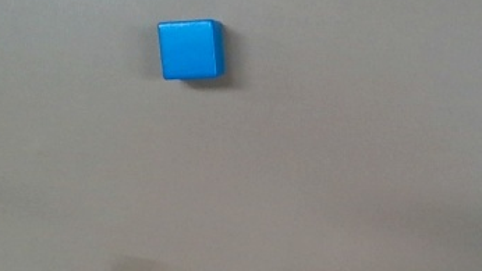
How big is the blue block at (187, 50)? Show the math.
Actual size ≈ 5.9 cm
Edges: (160, 52), (225, 48)
Apparent size = sqrt((225 - 160)^2 + (52 - 48)^2) = 65 px
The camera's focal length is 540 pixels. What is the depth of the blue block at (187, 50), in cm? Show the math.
Depth = focal length * actual size / apparent size = 540 * 5.9 / 65 = 49.0 cm
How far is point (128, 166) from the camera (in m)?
0.563
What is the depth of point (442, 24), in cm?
50.2
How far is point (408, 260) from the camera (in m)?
0.576
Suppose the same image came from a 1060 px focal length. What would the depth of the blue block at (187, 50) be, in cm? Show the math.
Depth = focal length * actual size / apparent size = 1060 * 5.9 / 65 = 96.2 cm
